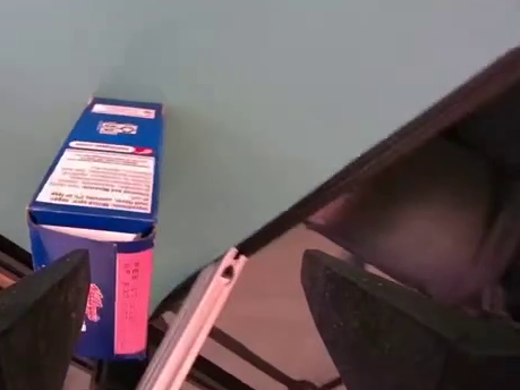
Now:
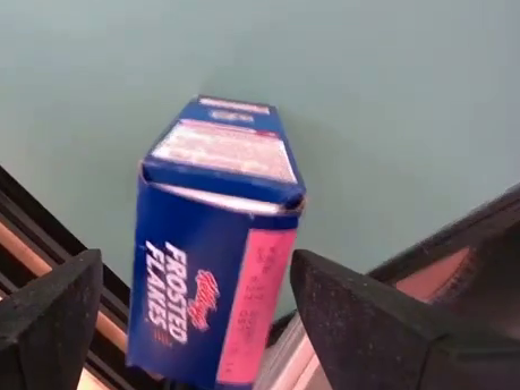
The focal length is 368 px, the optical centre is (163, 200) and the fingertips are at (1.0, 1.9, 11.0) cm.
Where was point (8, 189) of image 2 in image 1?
out of view
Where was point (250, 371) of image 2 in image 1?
[140, 343]
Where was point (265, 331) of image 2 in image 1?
[145, 315]
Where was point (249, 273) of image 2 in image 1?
[122, 281]
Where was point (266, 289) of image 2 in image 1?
[138, 290]
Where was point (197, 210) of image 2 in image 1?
[77, 241]
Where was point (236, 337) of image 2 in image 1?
[122, 322]
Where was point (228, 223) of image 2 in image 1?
[100, 249]
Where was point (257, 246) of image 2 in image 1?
[124, 263]
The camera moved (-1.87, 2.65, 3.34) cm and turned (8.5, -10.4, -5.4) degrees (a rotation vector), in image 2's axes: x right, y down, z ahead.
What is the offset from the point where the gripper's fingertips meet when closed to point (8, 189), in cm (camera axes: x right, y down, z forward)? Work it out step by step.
Match in image 1: out of view, so can't triangulate
Depth by eye ≈ 23.7 cm
Right of the camera = (x − centre x) × depth / focal length = (8 − 163) × 23.7 / 368 = -10.0 cm
Down from the camera = (y − centre y) × depth / focal length = (189 − 200) × 23.7 / 368 = -0.7 cm
From the fingertips = (right, down, depth) − fingertips = (-10.0, -0.7, 23.7) − (1.0, 1.9, 11.0) = (-11.0, -2.6, 12.7) cm
Between the fingers? no
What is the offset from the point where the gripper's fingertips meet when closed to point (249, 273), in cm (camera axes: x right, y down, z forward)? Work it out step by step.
Match in image 1: (122, 281)
Lens distortion: small
Corrected for the turn = (122, 281) rotated by (-8.5, 10.4, 5.4) degrees = (178, 339)
Disparity in x = 178 − 249 = -71 px
Pixels from centre = 178 − 163 = 15 px
Depth = (focal length × move right − pixels from centre × move ahead) / disparity = (368 × (-1.87) − 15 × 3.34) / (-71) = (-688.16 − 50.1) / (-71) = -738.26 / (-71) = 10.4 cm
Right of the camera = (x − centre x) × depth / focal length = (249 − 163) × 10.4 / 368 = 2.4 cm
Down from the camera = (y − centre y) × depth / focal length = (273 − 200) × 10.4 / 368 = 2.1 cm
From the fingertips = (right, down, depth) − fingertips = (2.4, 2.1, 10.4) − (1.0, 1.9, 11.0) = (1.4, 0.2, -0.6) cm
Between the fingers? yes
